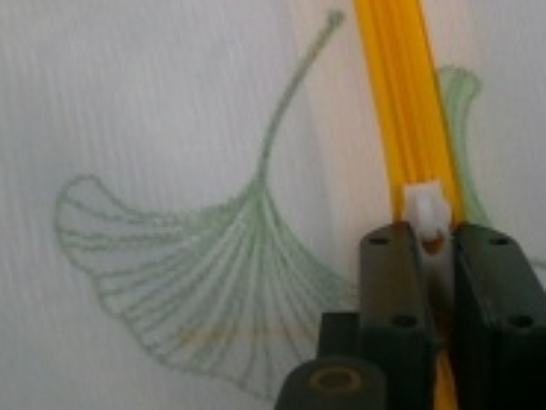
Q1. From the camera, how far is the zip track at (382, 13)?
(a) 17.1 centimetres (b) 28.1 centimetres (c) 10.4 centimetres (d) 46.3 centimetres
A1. (c)

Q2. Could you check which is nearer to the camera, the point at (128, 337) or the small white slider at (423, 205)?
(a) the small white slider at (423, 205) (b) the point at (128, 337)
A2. (a)

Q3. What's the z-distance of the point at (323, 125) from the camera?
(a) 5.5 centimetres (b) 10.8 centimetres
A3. (b)

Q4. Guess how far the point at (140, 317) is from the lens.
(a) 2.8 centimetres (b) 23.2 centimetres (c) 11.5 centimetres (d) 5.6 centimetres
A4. (c)

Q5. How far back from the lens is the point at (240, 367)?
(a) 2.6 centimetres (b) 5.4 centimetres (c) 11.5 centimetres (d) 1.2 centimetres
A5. (c)

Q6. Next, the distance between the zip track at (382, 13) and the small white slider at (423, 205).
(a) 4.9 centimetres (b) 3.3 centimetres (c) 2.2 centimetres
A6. (b)

